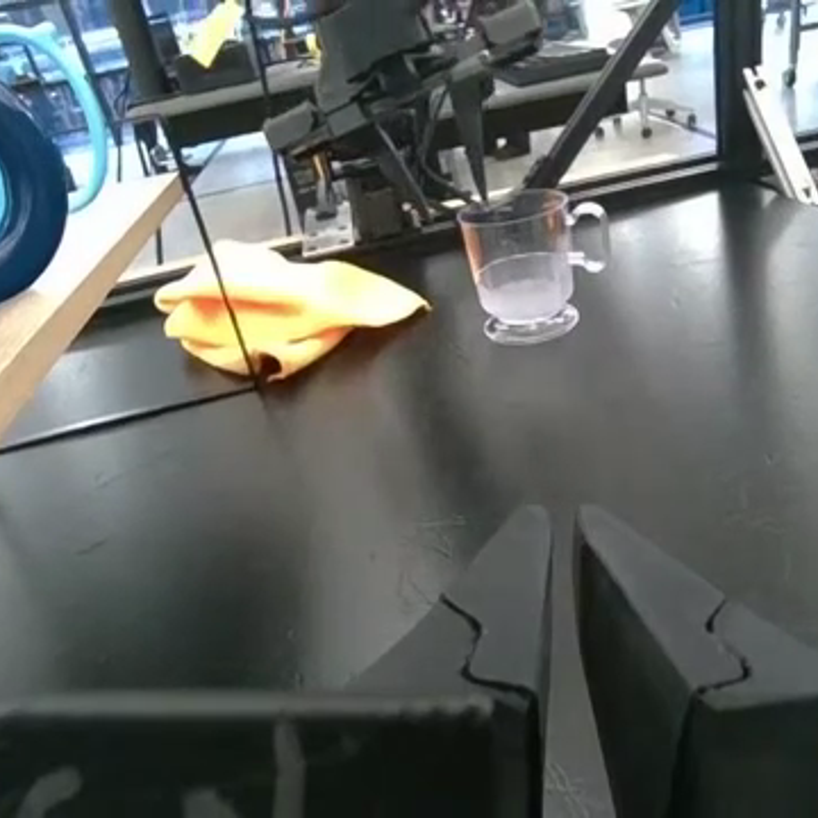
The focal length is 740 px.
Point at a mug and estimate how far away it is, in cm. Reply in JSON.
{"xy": [516, 228], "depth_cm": 46.1}
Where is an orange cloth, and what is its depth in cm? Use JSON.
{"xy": [303, 303], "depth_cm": 52.2}
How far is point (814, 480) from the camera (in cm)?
32.5
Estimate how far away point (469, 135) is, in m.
0.464
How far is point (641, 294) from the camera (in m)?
0.531
